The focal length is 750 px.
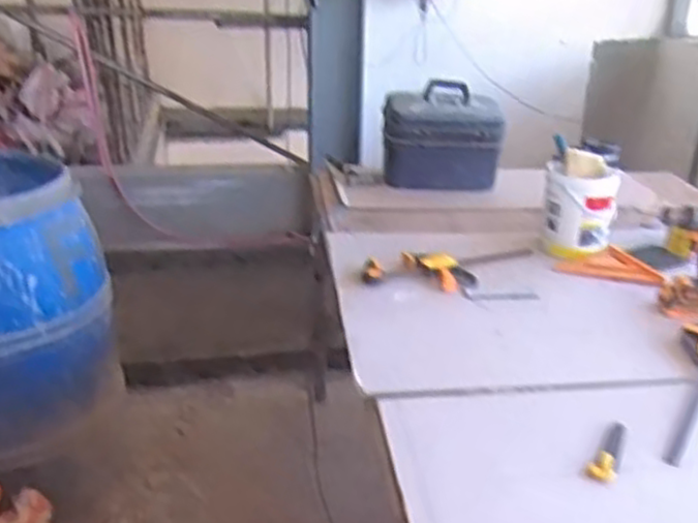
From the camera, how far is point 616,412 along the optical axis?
118.8 centimetres

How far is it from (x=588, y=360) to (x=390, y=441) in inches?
17.89

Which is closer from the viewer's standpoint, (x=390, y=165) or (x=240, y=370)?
(x=390, y=165)

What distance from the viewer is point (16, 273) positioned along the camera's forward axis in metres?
1.794

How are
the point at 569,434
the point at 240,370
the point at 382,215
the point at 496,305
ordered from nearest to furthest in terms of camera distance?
the point at 569,434 → the point at 496,305 → the point at 382,215 → the point at 240,370

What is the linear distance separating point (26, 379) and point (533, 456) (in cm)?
133.7

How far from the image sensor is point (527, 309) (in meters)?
1.528

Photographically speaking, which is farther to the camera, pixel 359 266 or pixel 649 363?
pixel 359 266

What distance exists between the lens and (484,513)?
3.250 feet

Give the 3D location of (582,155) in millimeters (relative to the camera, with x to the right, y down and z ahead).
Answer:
(557, -253, 1751)

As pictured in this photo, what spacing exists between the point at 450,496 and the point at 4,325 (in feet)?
4.073

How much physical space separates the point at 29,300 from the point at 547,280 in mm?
1195

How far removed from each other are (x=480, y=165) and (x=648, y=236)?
569mm

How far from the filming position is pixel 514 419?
1.182 m

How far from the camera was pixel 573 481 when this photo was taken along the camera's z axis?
1.052m

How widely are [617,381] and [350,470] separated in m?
1.155

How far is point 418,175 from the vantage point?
2.182 metres

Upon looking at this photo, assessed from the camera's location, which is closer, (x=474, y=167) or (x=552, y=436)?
(x=552, y=436)

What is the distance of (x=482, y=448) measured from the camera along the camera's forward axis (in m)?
1.118

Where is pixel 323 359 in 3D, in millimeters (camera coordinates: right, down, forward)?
(-88, 343, 2649)

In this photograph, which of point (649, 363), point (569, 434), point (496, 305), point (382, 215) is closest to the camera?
point (569, 434)

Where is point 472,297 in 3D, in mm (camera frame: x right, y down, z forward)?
(260, 75, 1566)

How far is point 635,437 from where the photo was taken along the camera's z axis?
3.702 ft
